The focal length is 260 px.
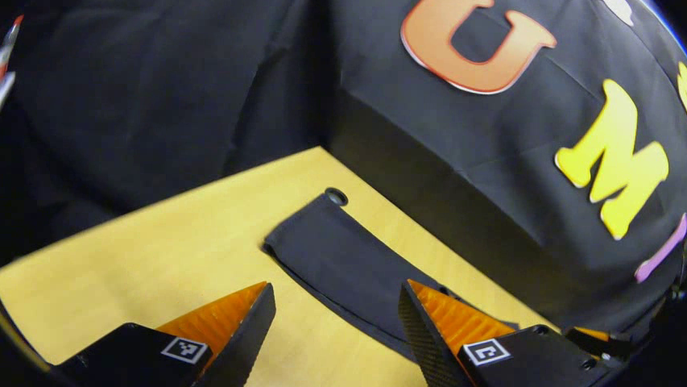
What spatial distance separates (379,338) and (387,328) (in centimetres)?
2.1

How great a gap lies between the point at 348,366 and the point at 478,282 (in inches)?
16.57

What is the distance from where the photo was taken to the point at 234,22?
0.411 meters

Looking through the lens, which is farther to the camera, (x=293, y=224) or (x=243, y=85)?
(x=243, y=85)

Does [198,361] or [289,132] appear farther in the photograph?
[289,132]

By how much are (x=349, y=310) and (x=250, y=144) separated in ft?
1.852

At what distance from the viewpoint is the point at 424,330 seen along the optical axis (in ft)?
0.319

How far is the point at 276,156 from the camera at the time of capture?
0.689 meters

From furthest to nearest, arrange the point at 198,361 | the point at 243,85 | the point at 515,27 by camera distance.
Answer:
the point at 243,85 > the point at 515,27 > the point at 198,361

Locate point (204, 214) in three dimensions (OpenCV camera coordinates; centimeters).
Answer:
(-20.4, 3.5, 33.8)

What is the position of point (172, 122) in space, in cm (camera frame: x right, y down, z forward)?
(-41.1, -18.8, 49.9)

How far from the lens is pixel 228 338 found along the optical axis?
8.3 cm

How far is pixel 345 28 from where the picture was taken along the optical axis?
46.2 cm

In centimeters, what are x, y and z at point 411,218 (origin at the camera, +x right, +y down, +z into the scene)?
(16.5, 7.0, 60.2)

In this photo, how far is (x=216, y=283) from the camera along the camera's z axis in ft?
0.910

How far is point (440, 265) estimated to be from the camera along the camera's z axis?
51.8 cm

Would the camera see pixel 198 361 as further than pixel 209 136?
No

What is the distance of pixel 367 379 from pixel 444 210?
423 millimetres

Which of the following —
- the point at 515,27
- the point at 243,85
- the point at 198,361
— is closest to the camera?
the point at 198,361

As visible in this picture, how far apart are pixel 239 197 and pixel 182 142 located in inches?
12.92

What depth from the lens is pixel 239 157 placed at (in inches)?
27.55

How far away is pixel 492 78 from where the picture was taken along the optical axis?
0.400 m

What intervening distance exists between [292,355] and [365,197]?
1.326ft
